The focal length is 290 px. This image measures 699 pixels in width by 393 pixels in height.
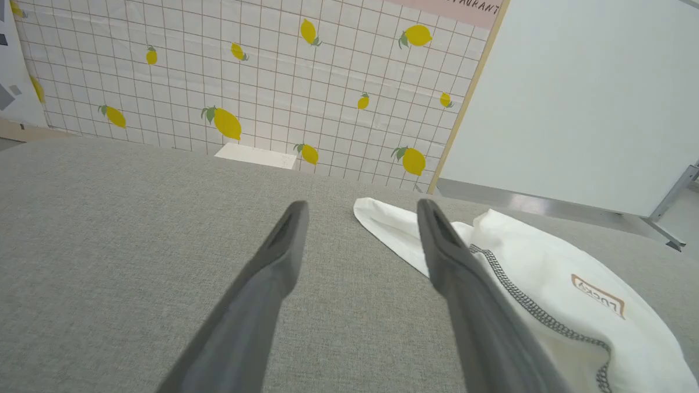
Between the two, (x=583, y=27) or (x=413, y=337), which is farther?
(x=583, y=27)

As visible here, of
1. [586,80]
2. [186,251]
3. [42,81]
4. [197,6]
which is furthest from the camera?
[586,80]

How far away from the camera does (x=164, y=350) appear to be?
17.3 cm

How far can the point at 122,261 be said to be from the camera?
0.717 feet

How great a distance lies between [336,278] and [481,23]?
789 millimetres

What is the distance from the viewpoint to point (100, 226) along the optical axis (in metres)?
0.25

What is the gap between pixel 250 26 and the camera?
72.8 cm

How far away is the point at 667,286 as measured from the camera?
35.0 centimetres

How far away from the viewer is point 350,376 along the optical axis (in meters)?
0.18

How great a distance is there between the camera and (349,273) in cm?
25.3

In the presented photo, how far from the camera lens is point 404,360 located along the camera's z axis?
0.20 metres

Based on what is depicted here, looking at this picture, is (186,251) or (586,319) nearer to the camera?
(586,319)

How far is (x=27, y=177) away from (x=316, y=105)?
65.2cm

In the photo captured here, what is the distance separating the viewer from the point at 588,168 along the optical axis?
45.08 inches

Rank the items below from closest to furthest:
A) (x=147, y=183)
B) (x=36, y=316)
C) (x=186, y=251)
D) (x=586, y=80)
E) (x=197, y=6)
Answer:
1. (x=36, y=316)
2. (x=186, y=251)
3. (x=147, y=183)
4. (x=197, y=6)
5. (x=586, y=80)

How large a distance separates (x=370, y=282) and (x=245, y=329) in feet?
0.63

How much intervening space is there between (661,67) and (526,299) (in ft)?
4.26

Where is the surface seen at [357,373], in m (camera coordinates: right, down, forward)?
(0.005, 0.114, 0.185)

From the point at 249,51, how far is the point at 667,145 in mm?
1599

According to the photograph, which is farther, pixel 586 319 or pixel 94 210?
pixel 94 210

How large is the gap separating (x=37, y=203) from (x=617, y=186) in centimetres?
172.3

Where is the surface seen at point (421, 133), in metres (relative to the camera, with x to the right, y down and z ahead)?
(0.222, -0.198, 0.882)

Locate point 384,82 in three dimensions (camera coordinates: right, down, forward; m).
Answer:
(0.098, -0.325, 0.803)
